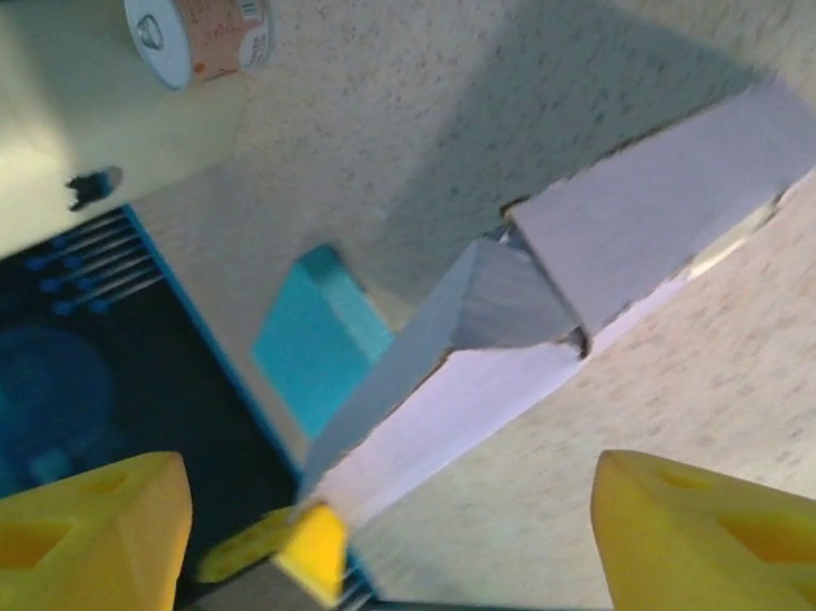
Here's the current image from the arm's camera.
> Work out how far left or right the can is from the claw. [cm] A rough figure will do. Number only. Count right as positive.
-11
> would 68 centimetres of forward travel leave the gripper short of the can
no
